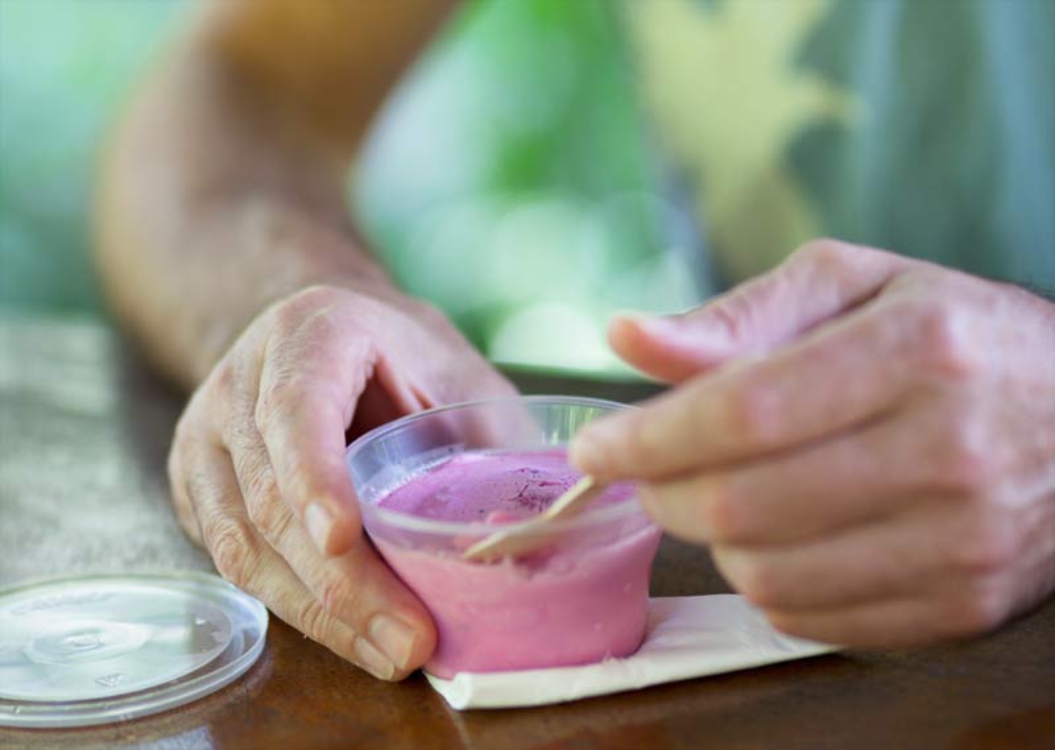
1. Width of the clear plastic cup please. Measure in cm.
8.7 centimeters
2. Along the viewing direction, how far away is the clear plastic cup, in cm?
49.6 centimeters
